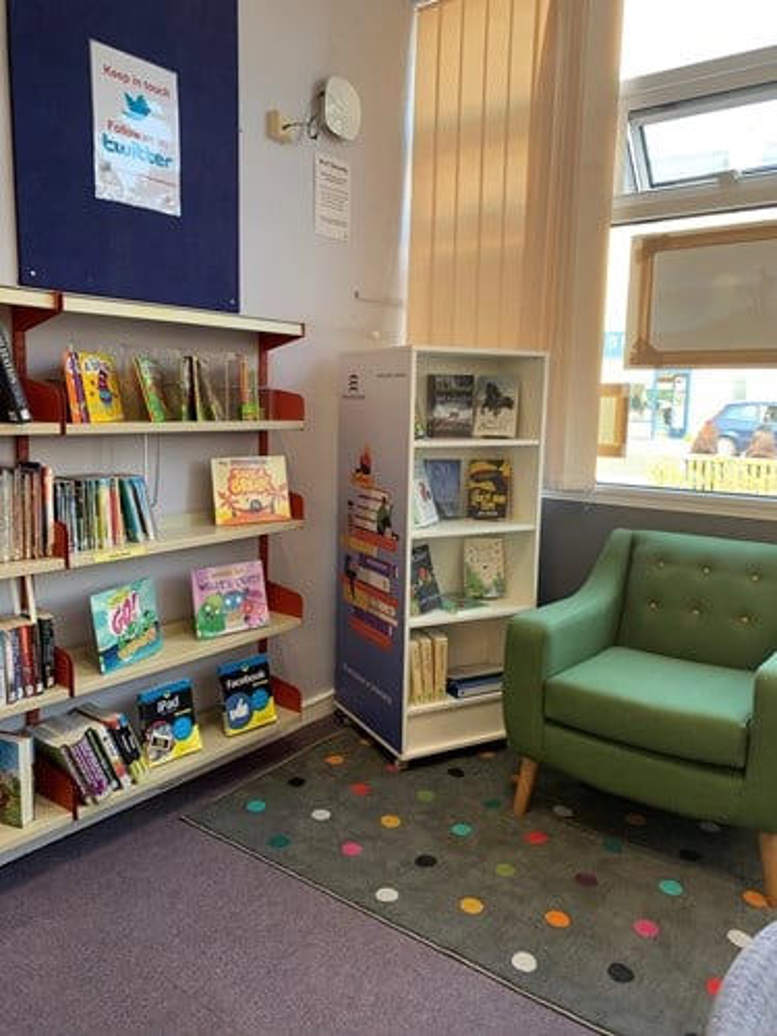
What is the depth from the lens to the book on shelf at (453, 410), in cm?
282.4
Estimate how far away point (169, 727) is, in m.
2.381
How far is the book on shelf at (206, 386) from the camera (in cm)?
236.1
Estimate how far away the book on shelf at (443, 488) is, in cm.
296.5
